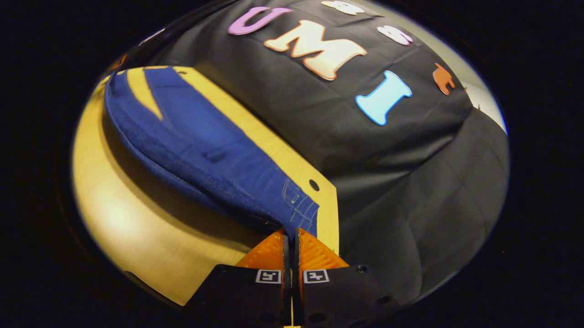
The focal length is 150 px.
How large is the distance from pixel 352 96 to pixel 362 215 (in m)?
0.731

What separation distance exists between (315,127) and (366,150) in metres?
0.257

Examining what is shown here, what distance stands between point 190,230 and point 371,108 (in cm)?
65.9

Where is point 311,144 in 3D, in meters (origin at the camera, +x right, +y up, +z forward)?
(0.081, 0.110, 0.601)

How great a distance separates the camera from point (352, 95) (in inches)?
17.81

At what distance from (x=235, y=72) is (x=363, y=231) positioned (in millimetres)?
1099

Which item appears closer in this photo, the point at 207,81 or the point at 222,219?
the point at 222,219

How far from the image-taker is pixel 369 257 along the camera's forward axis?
54.8 cm

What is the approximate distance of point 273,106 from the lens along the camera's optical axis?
0.516 m

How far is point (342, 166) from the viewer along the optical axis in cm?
66.3

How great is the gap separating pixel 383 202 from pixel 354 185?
227 millimetres

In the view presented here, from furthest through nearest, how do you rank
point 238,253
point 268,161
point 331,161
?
point 331,161 > point 268,161 > point 238,253

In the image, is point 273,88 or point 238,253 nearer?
point 238,253

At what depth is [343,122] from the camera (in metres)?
0.520

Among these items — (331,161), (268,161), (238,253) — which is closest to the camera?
(238,253)

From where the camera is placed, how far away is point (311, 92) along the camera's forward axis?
0.469 m

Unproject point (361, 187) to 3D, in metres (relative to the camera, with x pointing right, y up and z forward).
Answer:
(0.379, -0.127, 0.730)

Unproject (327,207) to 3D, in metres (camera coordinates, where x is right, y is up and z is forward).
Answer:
(0.128, -0.165, 0.503)

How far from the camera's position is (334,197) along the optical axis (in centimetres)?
60.4

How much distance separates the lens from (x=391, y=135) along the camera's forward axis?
1.711ft

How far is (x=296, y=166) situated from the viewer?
549 millimetres

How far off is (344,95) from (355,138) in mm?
203

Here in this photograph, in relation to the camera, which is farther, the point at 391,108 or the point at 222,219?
the point at 391,108
